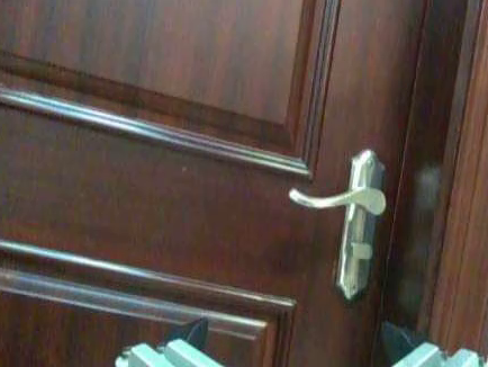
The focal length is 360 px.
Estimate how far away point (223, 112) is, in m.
0.451
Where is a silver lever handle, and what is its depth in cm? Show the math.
Location: (368, 198)
Opposite edges: (295, 202), (385, 202)
Size in pixels = 385 - 295 = 90 px
True size ≈ 10.8 cm
Depth = focal length × true size / size in pixels = 360 × 10.8 / 90 = 43.2 cm
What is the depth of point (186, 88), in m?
0.444
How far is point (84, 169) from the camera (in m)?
0.435
